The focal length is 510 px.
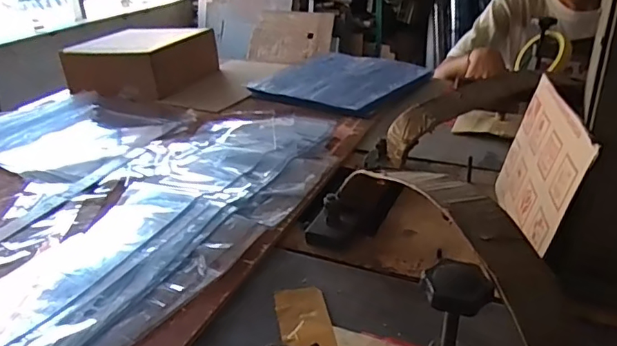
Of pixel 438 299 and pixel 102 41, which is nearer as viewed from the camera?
pixel 438 299

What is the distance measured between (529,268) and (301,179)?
1.377 ft

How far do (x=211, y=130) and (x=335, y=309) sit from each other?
509 mm

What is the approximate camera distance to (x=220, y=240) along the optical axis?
0.599m

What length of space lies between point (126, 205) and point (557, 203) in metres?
0.530

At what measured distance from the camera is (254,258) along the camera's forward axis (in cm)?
57.8

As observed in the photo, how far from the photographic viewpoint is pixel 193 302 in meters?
0.513

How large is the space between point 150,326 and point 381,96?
2.194 feet

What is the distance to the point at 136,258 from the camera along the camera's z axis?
56.3 cm

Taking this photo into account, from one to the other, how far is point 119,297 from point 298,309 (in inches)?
7.11

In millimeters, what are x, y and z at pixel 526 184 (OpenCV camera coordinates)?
(247, 13, 578)

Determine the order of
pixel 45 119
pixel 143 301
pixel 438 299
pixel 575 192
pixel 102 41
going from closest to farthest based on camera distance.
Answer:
1. pixel 438 299
2. pixel 575 192
3. pixel 143 301
4. pixel 45 119
5. pixel 102 41

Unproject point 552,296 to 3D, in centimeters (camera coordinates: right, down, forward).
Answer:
(16.5, 8.3, 34.4)

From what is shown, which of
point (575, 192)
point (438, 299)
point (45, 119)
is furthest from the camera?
point (45, 119)

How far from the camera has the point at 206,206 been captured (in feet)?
2.079

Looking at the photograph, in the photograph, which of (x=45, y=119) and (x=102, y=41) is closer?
(x=45, y=119)

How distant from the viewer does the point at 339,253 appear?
59.8 cm

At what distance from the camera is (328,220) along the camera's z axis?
0.612m

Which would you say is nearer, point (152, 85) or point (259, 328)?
point (259, 328)

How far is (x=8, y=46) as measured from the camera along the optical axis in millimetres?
2523

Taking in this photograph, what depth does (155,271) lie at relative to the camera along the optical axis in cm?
54.8

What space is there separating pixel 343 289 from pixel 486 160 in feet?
1.256

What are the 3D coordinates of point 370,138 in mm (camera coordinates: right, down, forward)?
(106, -60, 879)
